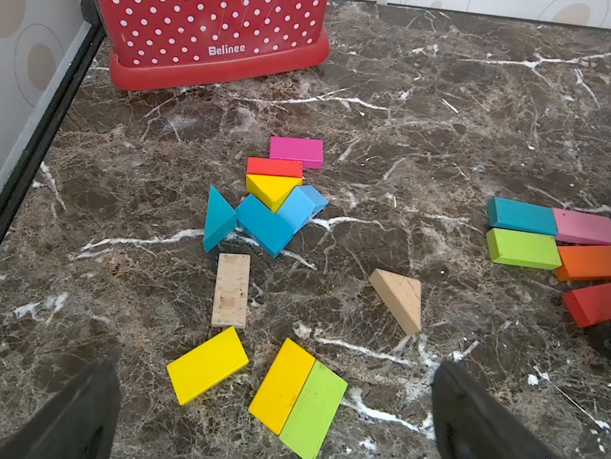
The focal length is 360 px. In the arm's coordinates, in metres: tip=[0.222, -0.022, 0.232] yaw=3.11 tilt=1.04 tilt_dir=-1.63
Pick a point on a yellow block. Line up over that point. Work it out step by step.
Yellow block: at (198, 371)
Where the gripper would land: (254, 408)
Offset right in the image ≈ -0.046 m
Offset up in the image ≈ 0.025 m
Image right, in the arm's axes = (cos(yaw), sin(yaw)) = (cos(3.11), sin(3.11)) = (-1.000, 0.032)
Image up, in the arm's axes = (-sin(yaw), cos(yaw)) = (-0.032, -1.000)
Move = offset right × image right + offset up × image up = -0.046 × (-1.000, 0.032) + 0.025 × (-0.032, -1.000) = (0.045, -0.026) m
Target = tip + move = (0.222, -0.022) + (0.045, -0.026) = (0.267, -0.048) m
Distance to move = √(0.045² + (-0.026)²) = 0.052 m
Lined up to begin with (within 0.02 m)? 0.052 ≥ 0.02, so no
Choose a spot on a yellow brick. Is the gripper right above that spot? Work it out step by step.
Yellow brick: at (272, 188)
Where the gripper would land: (254, 408)
Offset right in the image ≈ 0.013 m
Offset up in the image ≈ 0.177 m
Image right, in the arm's axes = (cos(yaw), sin(yaw)) = (cos(3.11), sin(3.11)) = (-1.000, 0.032)
Image up, in the arm's axes = (-sin(yaw), cos(yaw)) = (-0.032, -1.000)
Move = offset right × image right + offset up × image up = 0.013 × (-1.000, 0.032) + 0.177 × (-0.032, -1.000) = (-0.019, -0.177) m
Target = tip + move = (0.222, -0.022) + (-0.019, -0.177) = (0.203, -0.199) m
Distance to move = √((-0.019)² + (-0.177)²) = 0.178 m
Lined up (within 0.02 m)? 0.178 ≥ 0.02, so no
